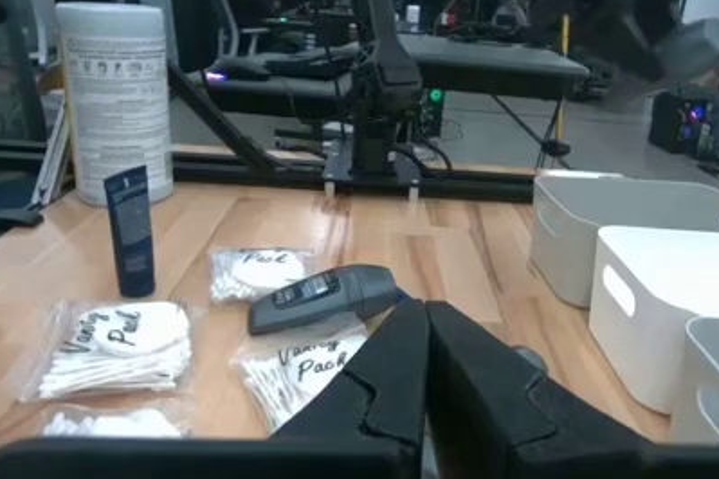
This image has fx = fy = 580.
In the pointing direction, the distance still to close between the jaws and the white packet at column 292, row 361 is 21.6 cm.
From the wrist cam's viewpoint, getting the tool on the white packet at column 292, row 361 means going down.
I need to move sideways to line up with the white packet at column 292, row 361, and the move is 6.4 cm left.
